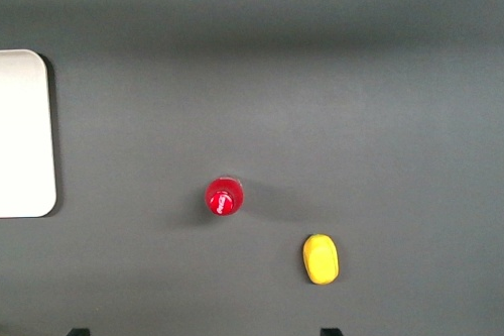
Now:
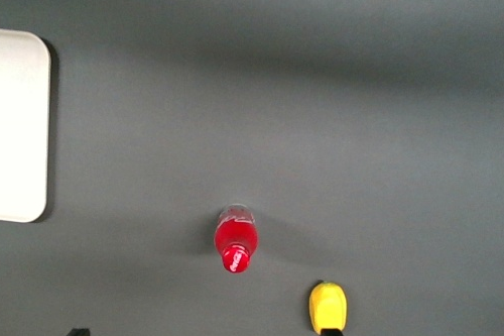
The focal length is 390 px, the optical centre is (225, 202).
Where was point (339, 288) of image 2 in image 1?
[328, 238]
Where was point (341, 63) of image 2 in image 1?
[299, 37]
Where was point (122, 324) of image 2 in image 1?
[136, 300]
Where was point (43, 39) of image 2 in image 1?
[39, 54]
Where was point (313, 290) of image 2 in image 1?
[305, 243]
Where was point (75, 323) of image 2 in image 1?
[93, 306]
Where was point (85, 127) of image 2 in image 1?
[83, 125]
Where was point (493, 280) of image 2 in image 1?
[469, 213]
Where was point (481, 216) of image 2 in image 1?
[447, 156]
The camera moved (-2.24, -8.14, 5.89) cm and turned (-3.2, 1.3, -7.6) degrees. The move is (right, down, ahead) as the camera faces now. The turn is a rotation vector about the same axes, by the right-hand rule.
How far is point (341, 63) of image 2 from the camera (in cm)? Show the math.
Same point in image 1: (299, 37)
Lens distortion: small
Without the rotation = (299, 37) rotated by (3.2, -1.3, 7.6) degrees = (315, 23)
Disparity in y = 23 − 63 = -40 px
Pixels from centre = 23 − 202 = -179 px
Depth = (focal length × move down − pixels from centre × move ahead) / disparity = (390 × (-8.14) − (-179) × 5.89) / (-40) = (-3174.6 − (-1054.31)) / (-40) = -2120.29 / (-40) = 53.0 cm
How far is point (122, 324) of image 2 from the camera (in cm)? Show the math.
Same point in image 1: (136, 300)
Lens distortion: small
Without the rotation = (136, 300) rotated by (3.2, -1.3, 7.6) degrees = (117, 265)
Disparity in y = 265 − 324 = -59 px
Pixels from centre = 265 − 202 = 63 px
Depth = (focal length × move down − pixels from centre × move ahead) / disparity = (390 × (-8.14) − 63 × 5.89) / (-59) = (-3174.6 − 371.07) / (-59) = -3545.67 / (-59) = 60.1 cm
